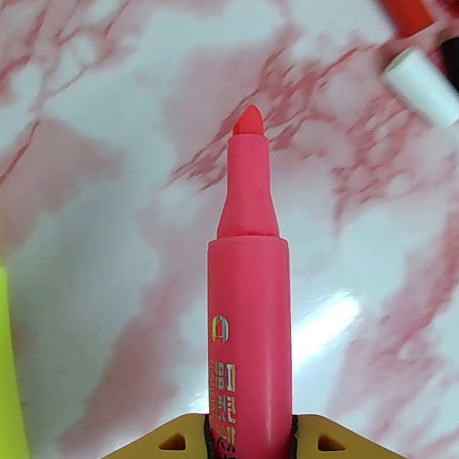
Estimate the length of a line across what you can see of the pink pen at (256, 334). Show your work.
Real span ≈ 1.4 cm
Opposite edges: (207, 336), (290, 334)
Span in pixels = √((290 - 207)² + (336 - 334)²) = 83 px
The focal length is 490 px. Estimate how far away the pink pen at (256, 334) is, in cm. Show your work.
Depth = focal length × real span / span in pixels = 490 × 1.4 / 83 = 8.3 cm
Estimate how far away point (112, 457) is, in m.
0.07
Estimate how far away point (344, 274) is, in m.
0.16
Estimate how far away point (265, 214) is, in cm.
8.3
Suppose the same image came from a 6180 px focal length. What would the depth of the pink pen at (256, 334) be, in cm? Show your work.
Depth = focal length × real span / span in pixels = 6180 × 1.4 / 83 = 104.2 cm
